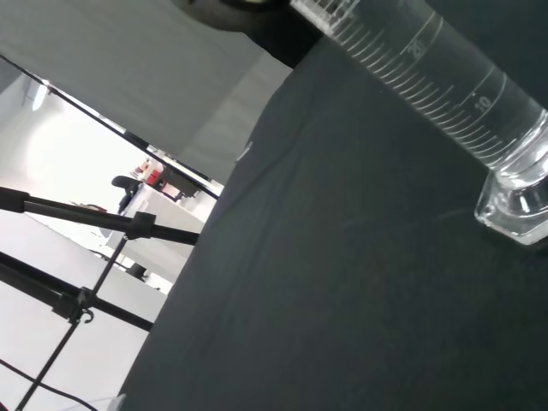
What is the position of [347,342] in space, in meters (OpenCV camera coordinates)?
(0.033, 0.063, 0.241)

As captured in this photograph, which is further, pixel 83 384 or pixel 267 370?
pixel 83 384

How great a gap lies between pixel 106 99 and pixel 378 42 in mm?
2166

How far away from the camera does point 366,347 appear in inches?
8.89

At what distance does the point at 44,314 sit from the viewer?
2.05 m

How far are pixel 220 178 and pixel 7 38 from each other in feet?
3.27

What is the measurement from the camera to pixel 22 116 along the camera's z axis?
7108 mm

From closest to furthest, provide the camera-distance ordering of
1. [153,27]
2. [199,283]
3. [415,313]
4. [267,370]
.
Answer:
[415,313] < [267,370] < [199,283] < [153,27]

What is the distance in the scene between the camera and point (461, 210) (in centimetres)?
22.5

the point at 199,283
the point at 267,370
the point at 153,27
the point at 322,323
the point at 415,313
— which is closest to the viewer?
the point at 415,313

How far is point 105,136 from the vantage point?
730.2 centimetres

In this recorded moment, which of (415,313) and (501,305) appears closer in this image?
(501,305)

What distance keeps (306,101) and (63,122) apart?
7284mm

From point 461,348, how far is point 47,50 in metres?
2.20

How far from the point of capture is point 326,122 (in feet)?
1.64

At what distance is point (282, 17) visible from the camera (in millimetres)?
1237

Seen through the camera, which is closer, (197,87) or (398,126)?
(398,126)

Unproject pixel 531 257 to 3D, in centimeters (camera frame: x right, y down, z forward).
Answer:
(8.5, 1.7, 17.6)

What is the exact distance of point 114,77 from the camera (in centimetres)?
208.9

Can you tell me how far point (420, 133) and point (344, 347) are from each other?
13.6 centimetres

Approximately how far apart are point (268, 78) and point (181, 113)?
403 millimetres

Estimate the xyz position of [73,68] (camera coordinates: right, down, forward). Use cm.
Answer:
(-80.5, -54.6, 209.3)

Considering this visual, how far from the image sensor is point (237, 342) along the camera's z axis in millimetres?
361
